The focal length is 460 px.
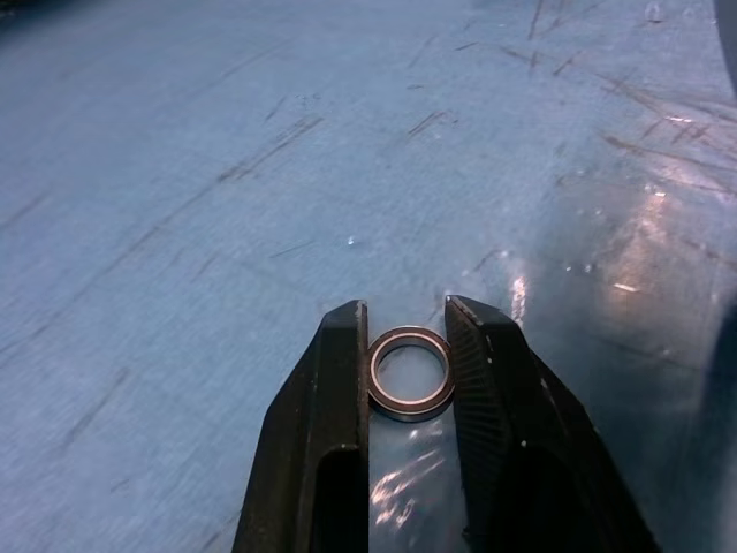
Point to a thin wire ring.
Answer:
[411,406]

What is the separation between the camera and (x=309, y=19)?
0.773ft

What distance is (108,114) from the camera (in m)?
0.199

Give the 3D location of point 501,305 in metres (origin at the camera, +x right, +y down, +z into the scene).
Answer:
(0.032, 0.007, 0.106)

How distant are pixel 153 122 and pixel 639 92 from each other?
186 millimetres

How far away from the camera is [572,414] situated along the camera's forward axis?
68 millimetres

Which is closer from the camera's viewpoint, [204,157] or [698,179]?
[698,179]

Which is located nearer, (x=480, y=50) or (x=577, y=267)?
(x=577, y=267)

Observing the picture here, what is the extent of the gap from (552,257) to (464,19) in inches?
5.94

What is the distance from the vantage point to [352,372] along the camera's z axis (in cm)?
7.4

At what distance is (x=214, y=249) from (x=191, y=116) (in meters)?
0.084

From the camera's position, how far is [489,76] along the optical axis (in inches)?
6.86

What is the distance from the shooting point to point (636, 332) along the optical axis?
97 mm

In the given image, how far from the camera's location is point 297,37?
22.3 centimetres

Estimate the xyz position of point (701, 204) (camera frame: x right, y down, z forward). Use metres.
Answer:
(0.089, -0.019, 0.118)

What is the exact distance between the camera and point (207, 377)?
0.343 feet

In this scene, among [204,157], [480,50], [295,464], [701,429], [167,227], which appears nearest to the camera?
[295,464]

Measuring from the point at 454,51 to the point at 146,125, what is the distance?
133 millimetres
